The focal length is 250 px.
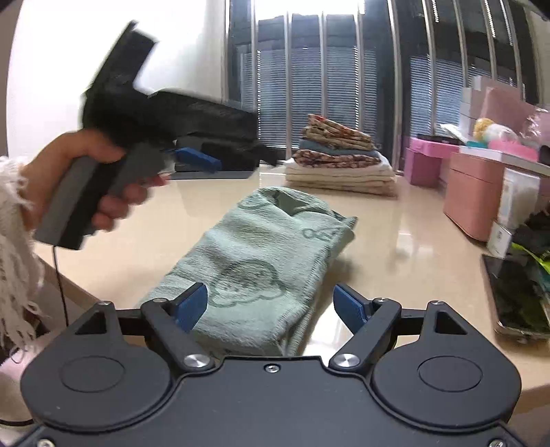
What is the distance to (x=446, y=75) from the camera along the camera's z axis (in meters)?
0.632

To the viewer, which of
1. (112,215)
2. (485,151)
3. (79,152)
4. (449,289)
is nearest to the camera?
(79,152)

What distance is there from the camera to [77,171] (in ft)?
0.491

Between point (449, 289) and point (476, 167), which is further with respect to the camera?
point (476, 167)

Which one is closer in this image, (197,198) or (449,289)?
(449,289)

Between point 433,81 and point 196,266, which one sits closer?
point 196,266

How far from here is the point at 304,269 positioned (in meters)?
0.215

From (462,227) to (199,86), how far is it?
1055mm

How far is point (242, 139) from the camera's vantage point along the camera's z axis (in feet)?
0.614

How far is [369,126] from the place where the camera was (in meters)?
0.860

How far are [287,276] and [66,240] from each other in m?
0.187

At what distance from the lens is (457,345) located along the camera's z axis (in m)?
0.052

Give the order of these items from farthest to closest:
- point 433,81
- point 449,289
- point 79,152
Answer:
1. point 433,81
2. point 449,289
3. point 79,152

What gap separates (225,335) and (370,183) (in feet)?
1.674

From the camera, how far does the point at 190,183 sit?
69.2 centimetres

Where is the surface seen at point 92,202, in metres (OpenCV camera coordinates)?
(-0.139, -0.017, 0.164)

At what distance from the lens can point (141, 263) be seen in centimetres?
29.0

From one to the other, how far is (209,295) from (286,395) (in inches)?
6.54

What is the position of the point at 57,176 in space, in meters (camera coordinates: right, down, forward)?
(-0.161, -0.036, 0.141)

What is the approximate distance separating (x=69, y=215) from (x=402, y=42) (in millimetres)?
1030

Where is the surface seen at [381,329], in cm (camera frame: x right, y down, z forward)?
(3.4, 3.3, 7.0)

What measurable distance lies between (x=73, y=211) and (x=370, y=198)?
1.758 feet

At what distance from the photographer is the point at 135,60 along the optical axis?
0.483 feet
